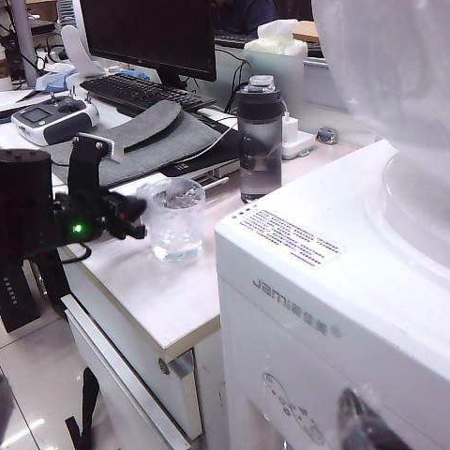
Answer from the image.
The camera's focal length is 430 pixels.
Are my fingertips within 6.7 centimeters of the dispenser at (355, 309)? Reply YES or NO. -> NO.
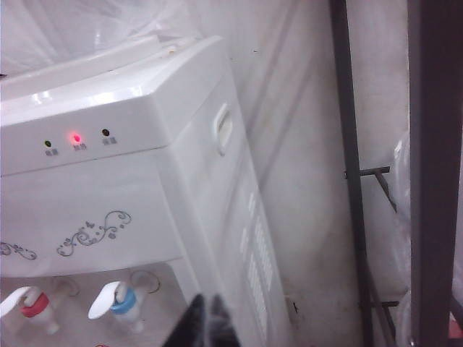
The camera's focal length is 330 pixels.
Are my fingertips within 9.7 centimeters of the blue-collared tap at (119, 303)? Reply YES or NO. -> NO.
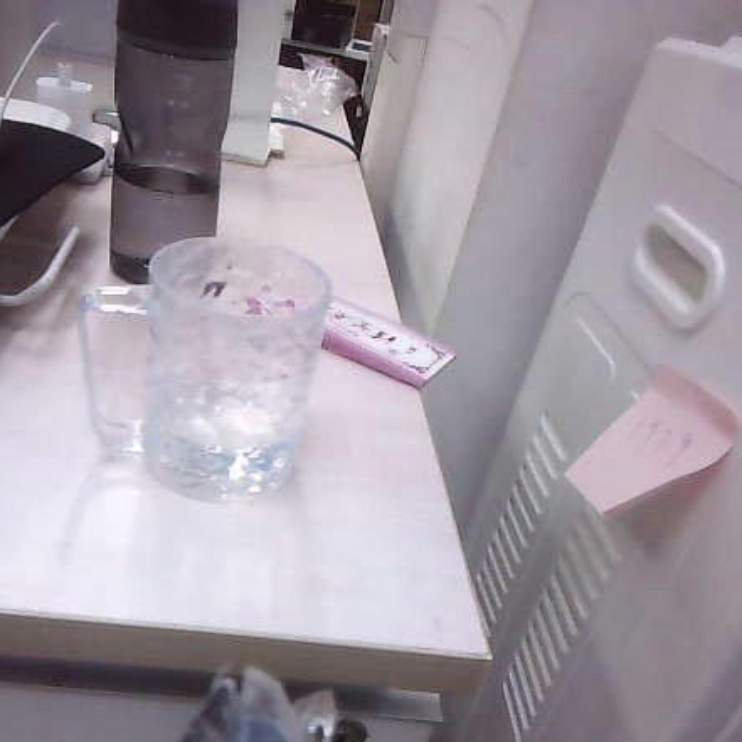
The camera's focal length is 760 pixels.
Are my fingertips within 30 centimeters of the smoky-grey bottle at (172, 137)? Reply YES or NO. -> NO.
